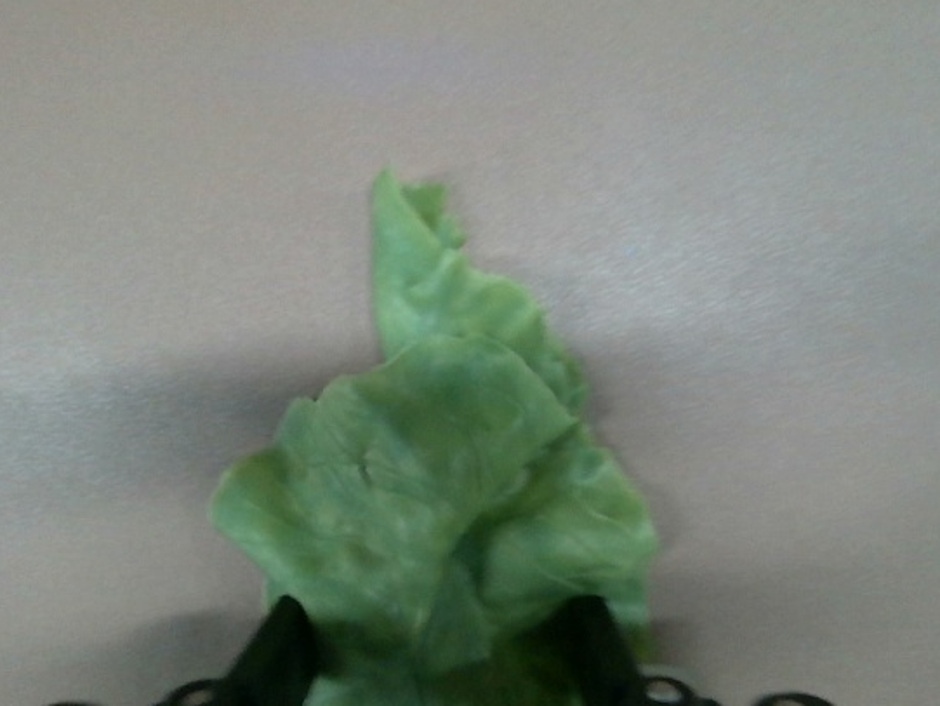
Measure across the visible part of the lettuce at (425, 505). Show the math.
Real size ~ 8.8 cm
Edges: (279, 430), (644, 618)
Size in the image = sqrt((644 - 279)**2 + (618 - 430)**2) = 411 px
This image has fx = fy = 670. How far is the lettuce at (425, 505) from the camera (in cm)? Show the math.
Distance from the camera = focal length * real size / size in the image = 670 * 8.8 / 411 = 14.3 cm
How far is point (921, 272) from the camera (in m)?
0.14
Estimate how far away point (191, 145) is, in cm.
15.1
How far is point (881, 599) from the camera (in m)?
0.15
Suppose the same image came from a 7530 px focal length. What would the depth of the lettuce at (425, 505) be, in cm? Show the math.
Distance from the camera = focal length * real size / size in the image = 7530 * 8.8 / 411 = 161.2 cm
